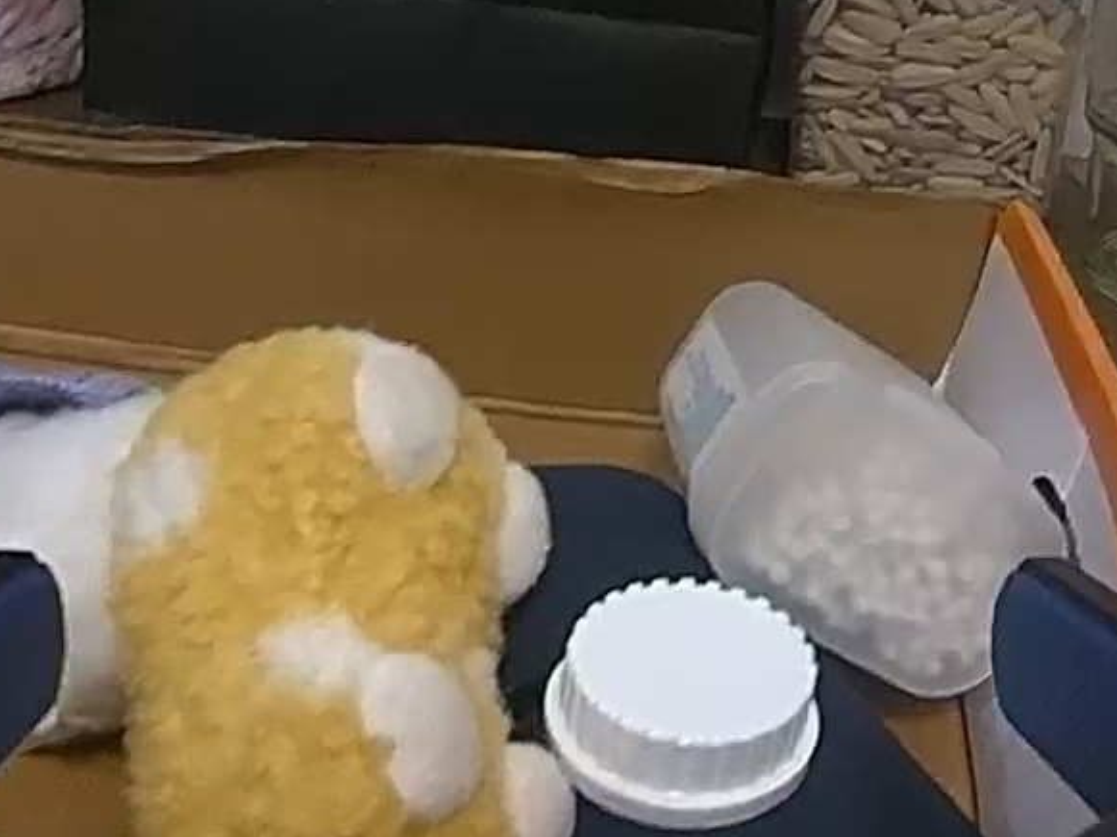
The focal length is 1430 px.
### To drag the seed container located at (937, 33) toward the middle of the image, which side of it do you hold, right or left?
left

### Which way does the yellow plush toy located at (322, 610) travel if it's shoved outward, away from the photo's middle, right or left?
left

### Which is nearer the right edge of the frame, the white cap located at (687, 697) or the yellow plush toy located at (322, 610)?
the white cap

